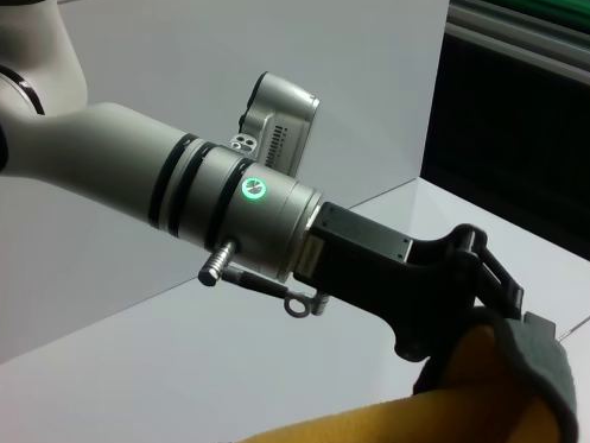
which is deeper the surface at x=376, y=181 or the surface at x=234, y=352 surface at x=376, y=181
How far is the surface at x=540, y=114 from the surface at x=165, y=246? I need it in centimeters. 180.5
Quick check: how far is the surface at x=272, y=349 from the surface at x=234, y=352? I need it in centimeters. 4.5
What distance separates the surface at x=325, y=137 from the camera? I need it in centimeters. 98.9
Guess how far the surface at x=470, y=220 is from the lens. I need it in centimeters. 107.4
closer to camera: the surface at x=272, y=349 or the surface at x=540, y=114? surface at x=272, y=349
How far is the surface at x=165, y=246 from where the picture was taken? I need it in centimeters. 89.2
